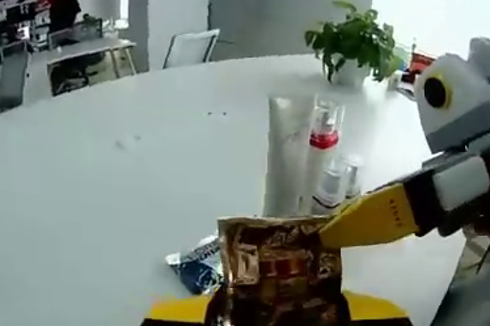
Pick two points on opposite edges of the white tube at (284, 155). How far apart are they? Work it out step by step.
Actual size: about 4.0 cm
Edge pixels: (267, 155), (304, 157)
Apparent size = sqrt((304 - 267)^2 + (157 - 155)^2) = 37 px
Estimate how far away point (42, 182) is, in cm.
39.7
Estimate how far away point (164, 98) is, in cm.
76.4
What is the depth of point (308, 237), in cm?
13.7
